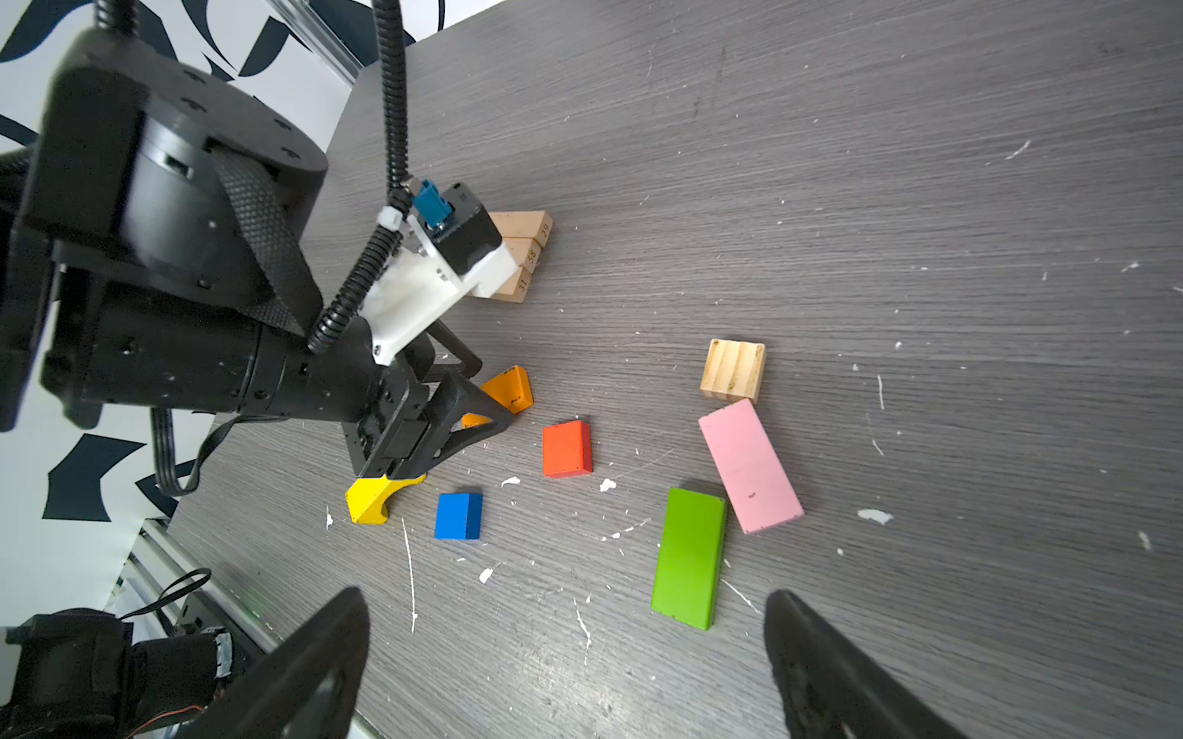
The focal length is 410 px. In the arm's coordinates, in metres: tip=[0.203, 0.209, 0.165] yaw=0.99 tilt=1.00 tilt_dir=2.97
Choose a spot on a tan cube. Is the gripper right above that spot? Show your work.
Tan cube: pixel (734, 370)
Going straight down, the gripper lands at: (711, 582)
Error right in the picture ≈ 0.027 m
Error up in the picture ≈ 0.100 m
Picture right, in the arm's axes = (cos(yaw), sin(yaw)) = (cos(0.99), sin(0.99)) = (0.549, 0.836)
Picture up, in the arm's axes = (-sin(yaw), cos(yaw)) = (-0.836, 0.549)
Move = error right × picture right + error up × picture up = 0.027 × (0.549, 0.836) + 0.100 × (-0.836, 0.549) = (-0.069, 0.077) m
Goal = tip + move = (0.203, 0.209) + (-0.069, 0.077) = (0.134, 0.286) m
Length of the move = √((-0.069)² + 0.077²) = 0.103 m
Lined up (within 0.02 m)? 0.103 ≥ 0.02, so no
